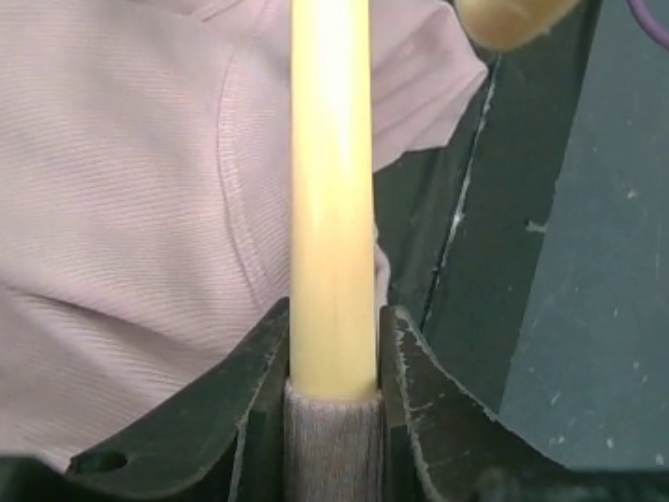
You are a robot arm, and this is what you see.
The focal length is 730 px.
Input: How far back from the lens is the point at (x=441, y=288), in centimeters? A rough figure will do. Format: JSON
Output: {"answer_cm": 35}
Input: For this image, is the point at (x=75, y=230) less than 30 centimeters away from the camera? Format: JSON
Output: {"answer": true}
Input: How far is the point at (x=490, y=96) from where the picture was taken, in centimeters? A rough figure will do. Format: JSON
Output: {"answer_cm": 36}
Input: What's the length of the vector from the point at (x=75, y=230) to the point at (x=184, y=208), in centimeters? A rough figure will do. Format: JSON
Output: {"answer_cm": 3}
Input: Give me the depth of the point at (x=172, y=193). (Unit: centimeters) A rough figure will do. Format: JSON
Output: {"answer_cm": 20}
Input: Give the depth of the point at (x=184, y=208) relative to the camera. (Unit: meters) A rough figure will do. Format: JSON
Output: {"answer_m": 0.20}
